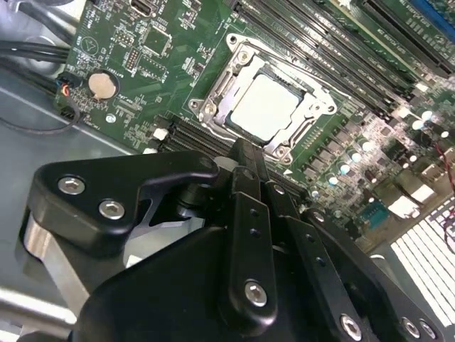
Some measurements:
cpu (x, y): (266, 107)
